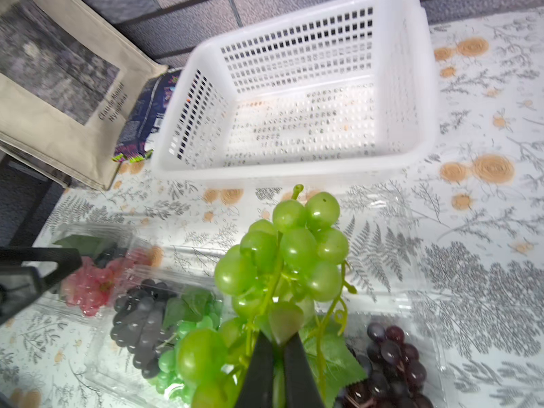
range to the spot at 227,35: 39 centimeters
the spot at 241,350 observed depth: 8 centimeters
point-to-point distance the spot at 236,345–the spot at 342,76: 42 centimeters
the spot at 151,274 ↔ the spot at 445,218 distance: 43 centimeters
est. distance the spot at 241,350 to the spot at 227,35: 44 centimeters
